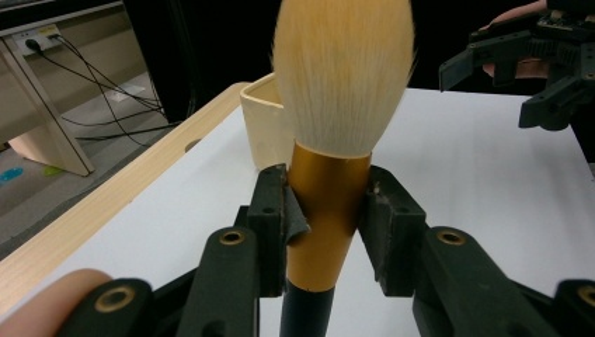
[request] Estimate the true distance between pixel [214, 157] and pixel [500, 41].
1) 64.7 cm
2) 35.7 cm
[reply] 2)
[request] Estimate the distance between the camera and pixel [500, 41].
1) 26.9 cm
2) 49.0 cm
[reply] 1)
[request] which one is more distant pixel [14, 128] or pixel [437, 157]
1) pixel [437, 157]
2) pixel [14, 128]
[reply] 2)
[request] Which sits in front relative to the camera, pixel [214, 157] or pixel [2, 135]?
1) pixel [2, 135]
2) pixel [214, 157]
[reply] 2)
[request] Which has the larger depth value, pixel [465, 173] or pixel [107, 25]?
1) pixel [465, 173]
2) pixel [107, 25]
[reply] 2)
